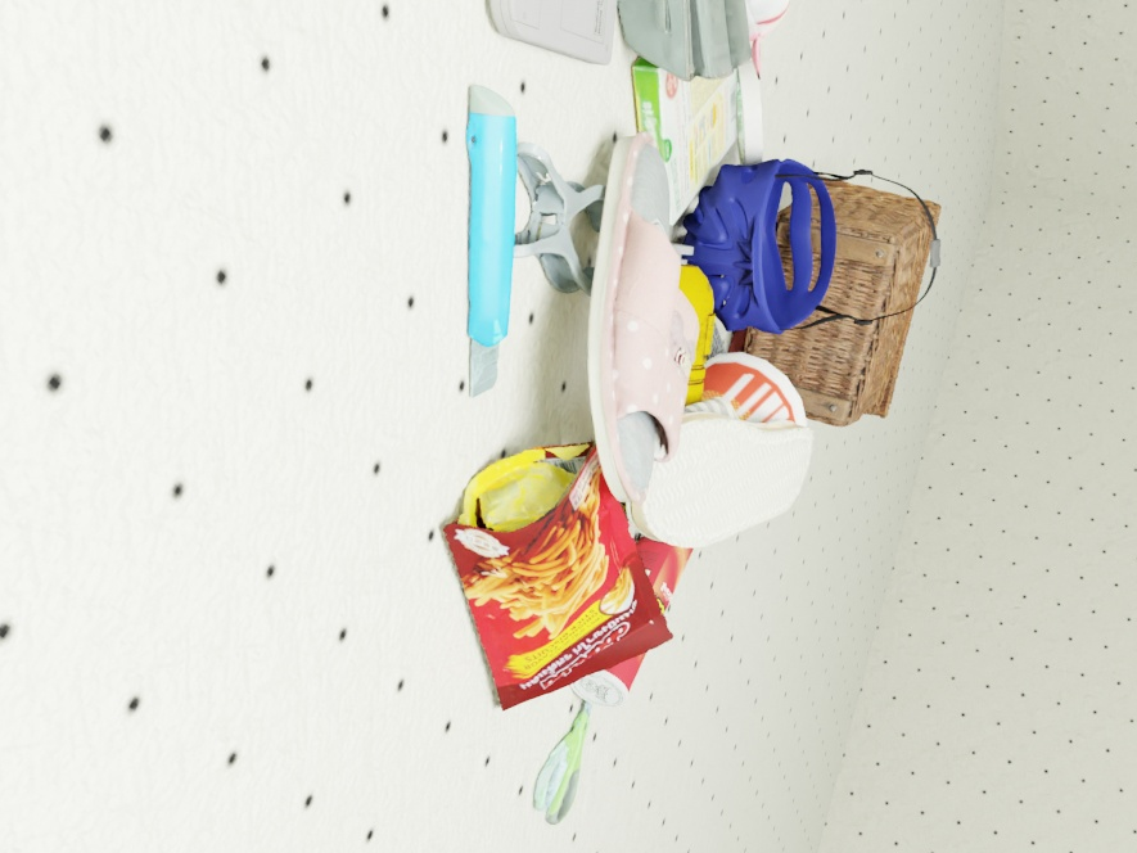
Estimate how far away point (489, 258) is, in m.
0.690
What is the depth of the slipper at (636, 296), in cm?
80.0
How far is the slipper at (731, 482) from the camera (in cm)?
94.7
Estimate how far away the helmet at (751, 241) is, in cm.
101.7
